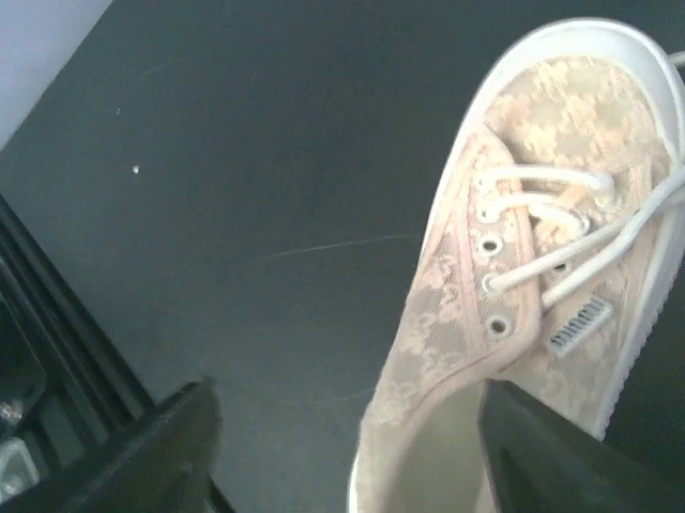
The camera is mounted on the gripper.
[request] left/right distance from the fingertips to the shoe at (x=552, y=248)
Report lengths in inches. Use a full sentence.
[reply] The side offset from the fingertips to the shoe at (x=552, y=248) works out to 3.0 inches right.
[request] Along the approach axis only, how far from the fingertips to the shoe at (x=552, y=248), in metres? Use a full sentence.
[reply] Only counting the approach direction, the shoe at (x=552, y=248) is forward of the fingertip plane by 0.070 metres.
